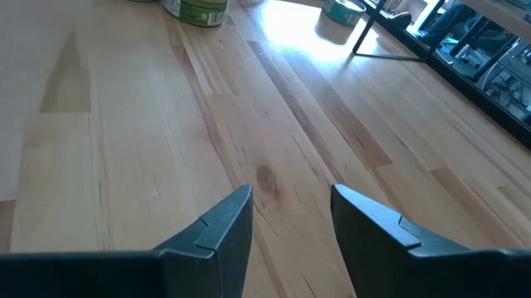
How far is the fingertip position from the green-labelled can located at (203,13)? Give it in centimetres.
31.2

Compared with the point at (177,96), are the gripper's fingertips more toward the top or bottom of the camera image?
bottom

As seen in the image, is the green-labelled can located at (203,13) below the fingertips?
no

